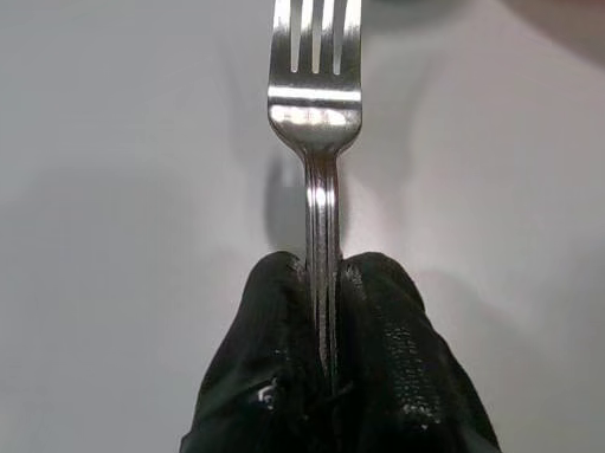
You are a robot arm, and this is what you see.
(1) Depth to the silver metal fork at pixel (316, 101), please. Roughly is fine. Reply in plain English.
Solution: The silver metal fork at pixel (316, 101) appears at a camera distance of 111 millimeters.
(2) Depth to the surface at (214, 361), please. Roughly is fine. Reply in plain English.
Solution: The surface at (214, 361) appears at a camera distance of 69 millimeters.
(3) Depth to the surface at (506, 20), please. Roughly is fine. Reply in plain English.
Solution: The surface at (506, 20) appears at a camera distance of 169 millimeters.
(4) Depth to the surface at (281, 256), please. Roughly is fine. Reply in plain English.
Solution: The surface at (281, 256) appears at a camera distance of 95 millimeters.
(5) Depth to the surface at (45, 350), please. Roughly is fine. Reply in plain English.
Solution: The surface at (45, 350) appears at a camera distance of 130 millimeters.
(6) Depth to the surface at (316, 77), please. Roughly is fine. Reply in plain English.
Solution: The surface at (316, 77) appears at a camera distance of 114 millimeters.
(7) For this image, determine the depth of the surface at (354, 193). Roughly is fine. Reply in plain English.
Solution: The surface at (354, 193) is at a depth of 142 millimeters.
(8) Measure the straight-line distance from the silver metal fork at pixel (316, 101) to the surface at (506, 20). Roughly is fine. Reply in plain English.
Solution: The segment joining the silver metal fork at pixel (316, 101) and the surface at (506, 20) has a length of 98 millimeters.
